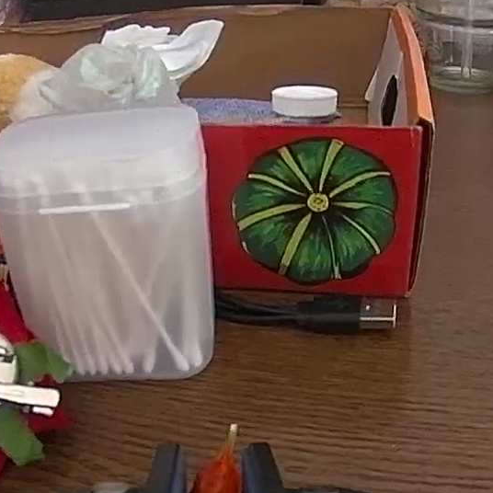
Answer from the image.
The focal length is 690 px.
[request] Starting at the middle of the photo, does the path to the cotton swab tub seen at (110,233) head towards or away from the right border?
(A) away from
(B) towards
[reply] A
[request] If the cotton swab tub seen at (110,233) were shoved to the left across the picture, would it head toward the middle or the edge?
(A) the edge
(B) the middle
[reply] A
